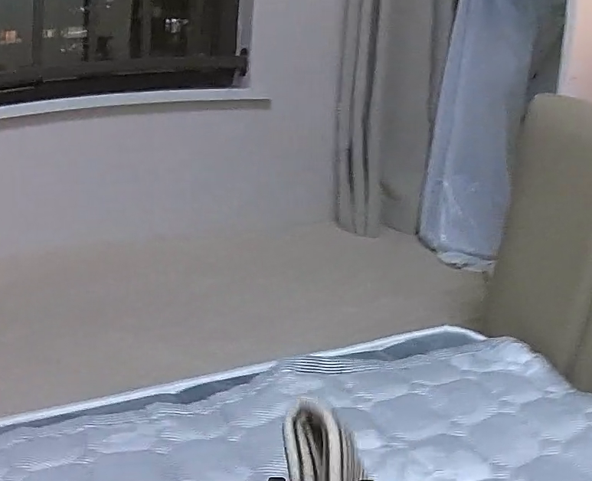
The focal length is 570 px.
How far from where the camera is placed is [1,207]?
3.805ft

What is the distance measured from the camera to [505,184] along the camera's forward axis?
4.238 feet

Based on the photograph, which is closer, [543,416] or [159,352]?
[543,416]

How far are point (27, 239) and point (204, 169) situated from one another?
17.45 inches

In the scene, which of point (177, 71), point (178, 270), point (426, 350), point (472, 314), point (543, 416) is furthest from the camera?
point (177, 71)

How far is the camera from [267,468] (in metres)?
0.440

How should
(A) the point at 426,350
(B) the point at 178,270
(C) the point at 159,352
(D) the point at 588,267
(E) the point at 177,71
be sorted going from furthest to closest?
(E) the point at 177,71 → (B) the point at 178,270 → (C) the point at 159,352 → (A) the point at 426,350 → (D) the point at 588,267

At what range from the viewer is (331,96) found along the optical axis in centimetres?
142.4

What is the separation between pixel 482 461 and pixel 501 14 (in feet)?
3.556

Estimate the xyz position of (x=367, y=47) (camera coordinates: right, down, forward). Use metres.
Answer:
(0.165, -0.471, 1.316)

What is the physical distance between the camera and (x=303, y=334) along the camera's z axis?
91.1 cm

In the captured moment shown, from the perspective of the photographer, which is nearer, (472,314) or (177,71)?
(472,314)

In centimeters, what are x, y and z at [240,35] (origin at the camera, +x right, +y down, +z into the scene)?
(-13.4, -50.2, 132.4)

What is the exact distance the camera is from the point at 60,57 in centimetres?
121.4

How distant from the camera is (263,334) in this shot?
0.905 metres

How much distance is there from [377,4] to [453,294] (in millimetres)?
708

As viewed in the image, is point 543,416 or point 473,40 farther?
point 473,40

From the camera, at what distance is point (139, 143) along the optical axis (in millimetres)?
1266

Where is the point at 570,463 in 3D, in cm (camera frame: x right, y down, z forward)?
(25.5, 19.5, 45.2)

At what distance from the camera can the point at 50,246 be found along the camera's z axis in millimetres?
1232

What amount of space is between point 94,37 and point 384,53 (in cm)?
67.9

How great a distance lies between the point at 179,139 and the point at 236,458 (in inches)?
38.42

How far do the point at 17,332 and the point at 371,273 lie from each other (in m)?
0.710
